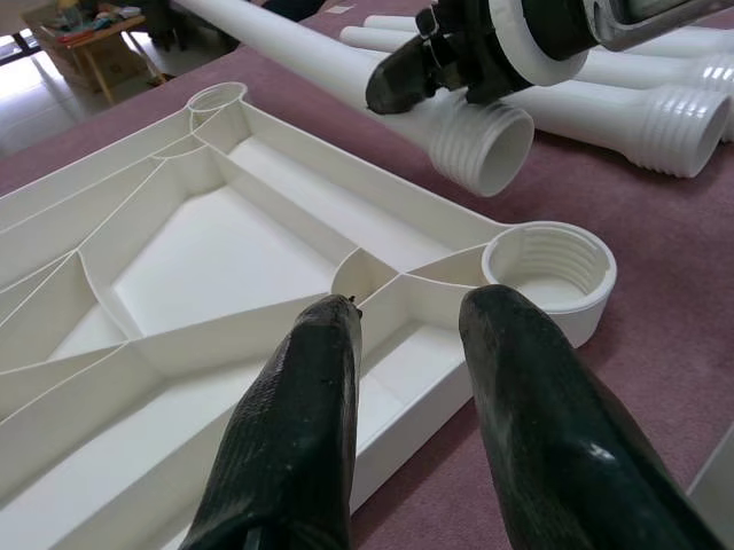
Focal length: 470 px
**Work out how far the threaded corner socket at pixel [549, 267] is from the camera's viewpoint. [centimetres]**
24.9 centimetres

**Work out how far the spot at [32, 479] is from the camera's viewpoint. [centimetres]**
22.6 centimetres

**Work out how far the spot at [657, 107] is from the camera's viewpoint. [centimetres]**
29.9 centimetres

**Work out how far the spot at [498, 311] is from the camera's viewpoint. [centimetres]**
8.3 centimetres

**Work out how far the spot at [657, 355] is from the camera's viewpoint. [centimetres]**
21.9 centimetres

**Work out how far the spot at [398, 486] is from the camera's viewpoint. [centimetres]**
20.0 centimetres

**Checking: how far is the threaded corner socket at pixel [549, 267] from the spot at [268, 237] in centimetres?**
19.6 centimetres

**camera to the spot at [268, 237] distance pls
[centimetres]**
34.3 centimetres

